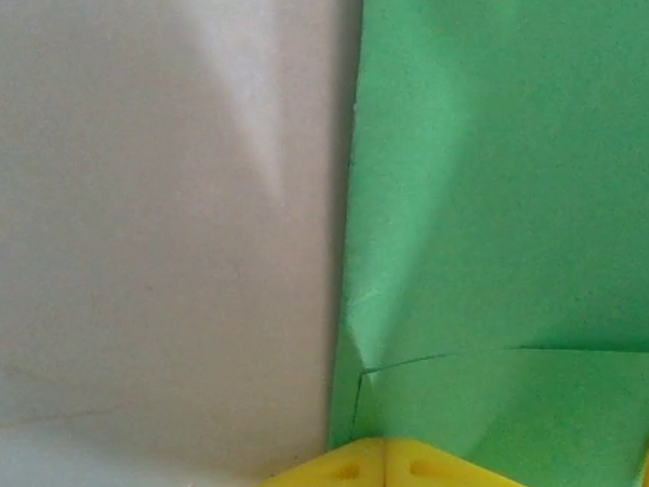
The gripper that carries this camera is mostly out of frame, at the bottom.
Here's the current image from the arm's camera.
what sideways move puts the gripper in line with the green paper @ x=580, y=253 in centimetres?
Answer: Right 3.4 cm
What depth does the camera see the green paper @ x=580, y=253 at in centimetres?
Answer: About 10.1 cm
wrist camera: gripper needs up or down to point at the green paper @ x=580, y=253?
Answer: Up
